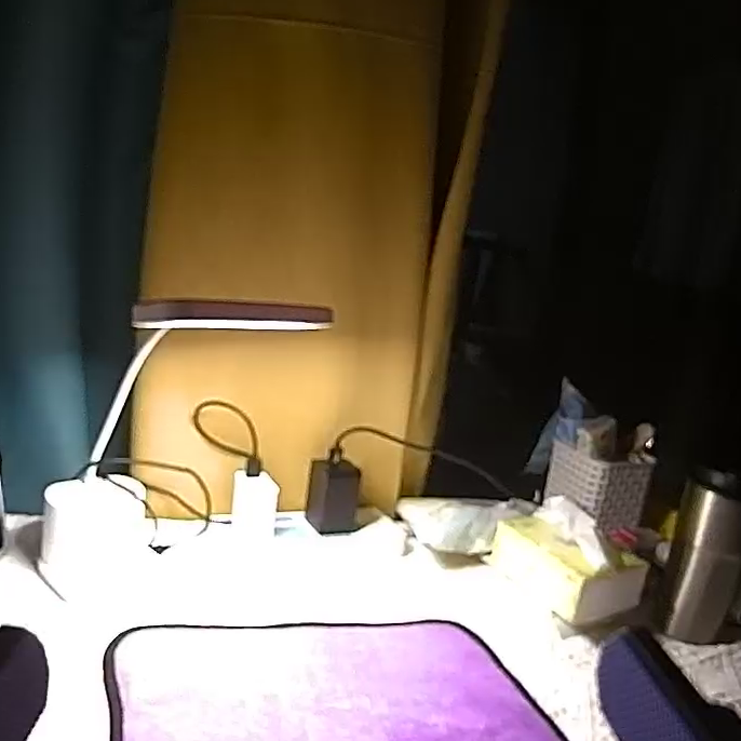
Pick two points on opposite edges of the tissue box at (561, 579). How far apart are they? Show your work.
Actual size ≈ 6.2 cm
Endpoints: (549, 610), (575, 544)
Size in the image = sqrt((575 - 549)^2 + (610 - 544)^2) = 71 px
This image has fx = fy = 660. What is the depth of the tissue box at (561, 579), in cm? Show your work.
Distance = focal length * actual size / size in the image = 660 * 6.2 / 71 = 57.6 cm
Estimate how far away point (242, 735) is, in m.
0.388
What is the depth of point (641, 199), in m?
0.791
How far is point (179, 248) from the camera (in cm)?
55.6
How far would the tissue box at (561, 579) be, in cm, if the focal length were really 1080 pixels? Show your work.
Distance = focal length * actual size / size in the image = 1080 * 6.2 / 71 = 94.3 cm
